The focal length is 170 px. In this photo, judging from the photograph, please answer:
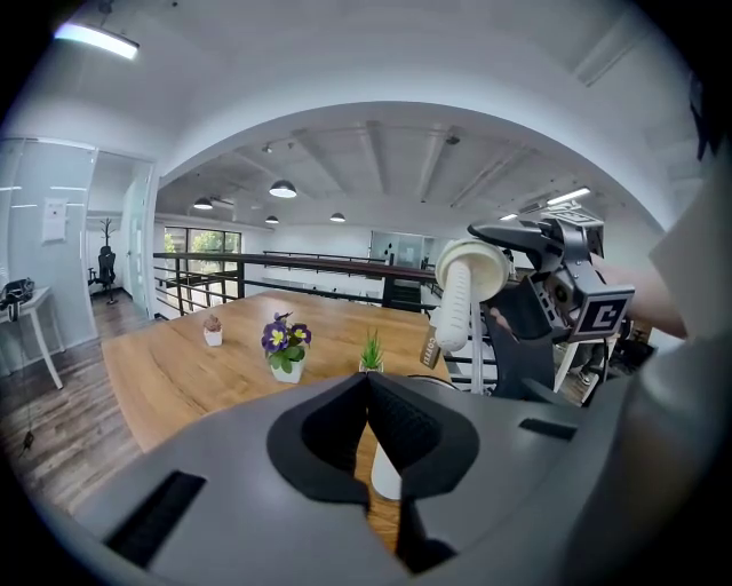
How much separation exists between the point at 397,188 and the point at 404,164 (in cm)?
126.1

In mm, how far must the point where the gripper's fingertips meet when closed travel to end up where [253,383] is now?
348

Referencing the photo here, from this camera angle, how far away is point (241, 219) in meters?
4.417

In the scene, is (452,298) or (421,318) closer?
(452,298)

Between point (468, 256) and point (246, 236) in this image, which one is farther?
point (246, 236)

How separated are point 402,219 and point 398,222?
165 millimetres

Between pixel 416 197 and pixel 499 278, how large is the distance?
6123mm

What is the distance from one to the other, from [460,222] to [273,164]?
19.209 ft

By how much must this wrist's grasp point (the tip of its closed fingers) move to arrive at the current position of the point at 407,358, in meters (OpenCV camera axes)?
(0.123, 0.156, 0.380)

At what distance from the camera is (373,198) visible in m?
5.478

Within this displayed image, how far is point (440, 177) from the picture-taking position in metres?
3.891

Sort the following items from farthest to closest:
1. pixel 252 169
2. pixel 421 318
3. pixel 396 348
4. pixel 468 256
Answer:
pixel 252 169
pixel 421 318
pixel 396 348
pixel 468 256

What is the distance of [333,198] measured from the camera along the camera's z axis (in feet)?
18.405

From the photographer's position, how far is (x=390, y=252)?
19.772 feet

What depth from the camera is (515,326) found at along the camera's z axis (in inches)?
6.26

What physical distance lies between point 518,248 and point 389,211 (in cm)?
602.4

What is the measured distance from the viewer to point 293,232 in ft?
20.235

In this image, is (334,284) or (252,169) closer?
(252,169)

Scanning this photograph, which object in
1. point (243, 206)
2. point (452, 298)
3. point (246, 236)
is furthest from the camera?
point (246, 236)

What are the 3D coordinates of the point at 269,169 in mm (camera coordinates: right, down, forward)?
(-2388, -3013, 3505)

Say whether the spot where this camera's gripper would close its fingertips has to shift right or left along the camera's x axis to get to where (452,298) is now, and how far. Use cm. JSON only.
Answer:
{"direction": "right", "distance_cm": 6.7}

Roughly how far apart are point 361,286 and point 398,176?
3.625 metres

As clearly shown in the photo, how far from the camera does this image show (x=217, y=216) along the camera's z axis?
3.936 m

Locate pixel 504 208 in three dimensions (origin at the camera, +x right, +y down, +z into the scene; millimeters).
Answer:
(4678, -2685, 4489)

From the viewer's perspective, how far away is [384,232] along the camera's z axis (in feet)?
19.190

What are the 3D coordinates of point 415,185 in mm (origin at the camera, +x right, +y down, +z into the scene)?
(1530, -3083, 4571)

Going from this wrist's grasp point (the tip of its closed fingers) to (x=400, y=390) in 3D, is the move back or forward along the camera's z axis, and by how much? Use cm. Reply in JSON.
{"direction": "back", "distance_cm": 2.9}
